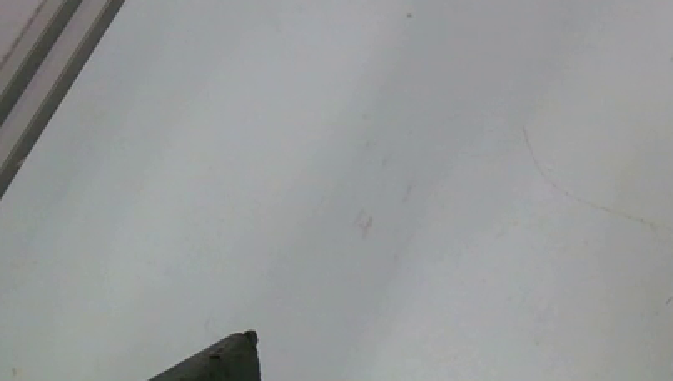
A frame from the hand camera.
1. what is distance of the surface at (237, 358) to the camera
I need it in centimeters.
14.0 centimeters
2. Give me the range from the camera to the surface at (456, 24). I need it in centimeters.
42.5 centimeters
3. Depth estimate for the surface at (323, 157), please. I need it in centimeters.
40.1 centimeters
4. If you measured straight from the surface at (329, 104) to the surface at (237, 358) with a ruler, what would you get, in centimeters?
28.2 centimeters
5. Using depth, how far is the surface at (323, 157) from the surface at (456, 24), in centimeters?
11.3 centimeters
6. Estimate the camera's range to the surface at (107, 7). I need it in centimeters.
44.9 centimeters
